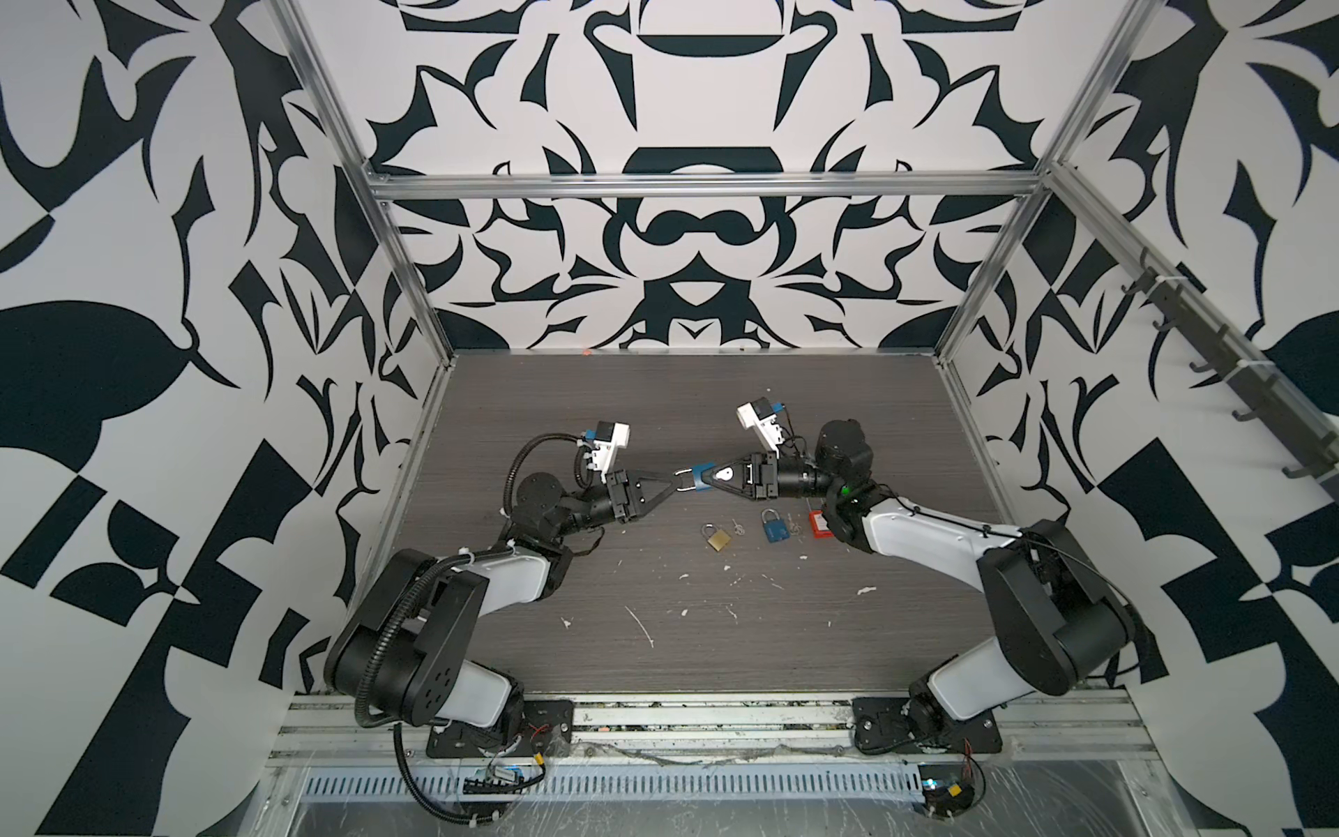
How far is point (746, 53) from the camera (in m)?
0.805
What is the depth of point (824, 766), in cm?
73.3
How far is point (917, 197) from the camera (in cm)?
99.6
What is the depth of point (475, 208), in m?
1.006
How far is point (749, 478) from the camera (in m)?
0.738
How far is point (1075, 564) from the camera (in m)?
0.477
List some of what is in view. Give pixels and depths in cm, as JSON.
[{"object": "brass padlock with key", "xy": [717, 538], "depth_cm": 94.7}, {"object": "white slotted cable duct", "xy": [318, 785], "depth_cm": 71.5}, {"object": "aluminium frame horizontal bar", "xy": [711, 185], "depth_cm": 95.7}]
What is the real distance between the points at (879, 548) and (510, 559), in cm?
44.3
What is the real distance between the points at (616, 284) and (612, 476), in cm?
56.5
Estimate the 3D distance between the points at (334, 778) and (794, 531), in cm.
77.2
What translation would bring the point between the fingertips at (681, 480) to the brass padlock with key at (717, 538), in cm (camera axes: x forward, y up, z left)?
19.0, -13.0, -6.8
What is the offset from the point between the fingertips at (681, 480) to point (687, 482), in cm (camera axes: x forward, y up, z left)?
-0.2, -0.2, -1.0
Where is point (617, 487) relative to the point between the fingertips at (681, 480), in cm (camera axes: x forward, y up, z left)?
-5.2, -0.2, 8.6
